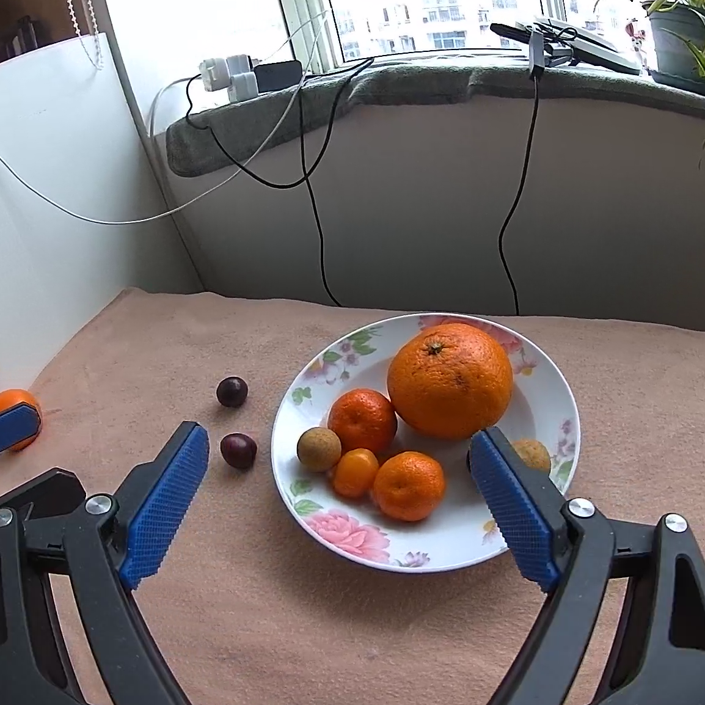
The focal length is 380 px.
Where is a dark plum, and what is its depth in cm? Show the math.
Location: (237, 448)
Edges: (219, 444), (255, 456)
Size in the image = √((255 - 219)² + (456 - 444)²) = 38 px
True size ≈ 2.5 cm
Depth = focal length × true size / size in the image = 380 × 2.5 / 38 = 25.0 cm
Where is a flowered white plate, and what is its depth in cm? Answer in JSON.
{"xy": [461, 536], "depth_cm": 15.5}
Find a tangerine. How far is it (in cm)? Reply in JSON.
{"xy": [451, 379], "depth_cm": 18.6}
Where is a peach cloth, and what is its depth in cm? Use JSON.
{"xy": [278, 635], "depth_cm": 14.5}
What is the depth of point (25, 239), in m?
0.330
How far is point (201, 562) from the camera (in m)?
0.185
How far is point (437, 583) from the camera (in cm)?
15.6
